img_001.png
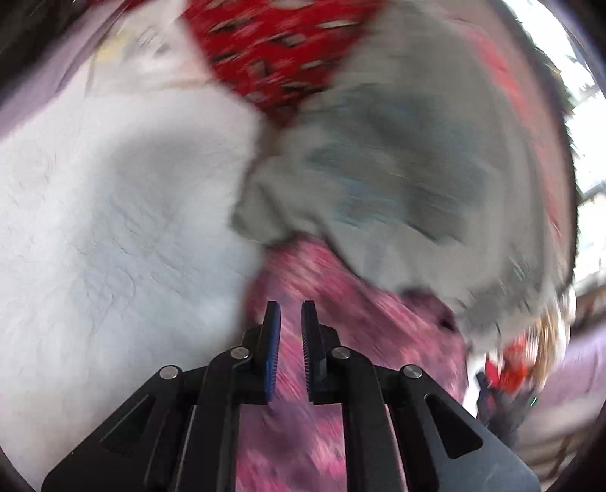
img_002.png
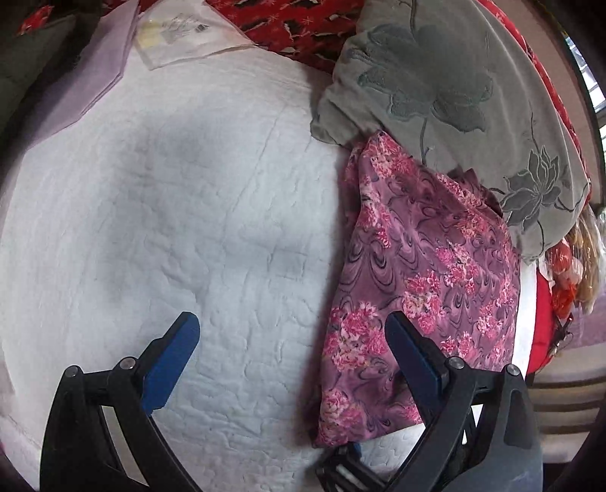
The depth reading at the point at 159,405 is 2.3 inches.
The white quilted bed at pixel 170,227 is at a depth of 5.4 inches.
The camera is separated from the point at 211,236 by 5.7 inches.
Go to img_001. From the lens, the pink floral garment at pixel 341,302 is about 6.1 inches away.
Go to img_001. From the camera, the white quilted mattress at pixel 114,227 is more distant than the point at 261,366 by 1.6 inches.
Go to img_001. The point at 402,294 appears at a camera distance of 6.7 inches.
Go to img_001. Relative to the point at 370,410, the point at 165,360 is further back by 2.6 inches.
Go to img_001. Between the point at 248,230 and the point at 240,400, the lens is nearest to the point at 240,400.
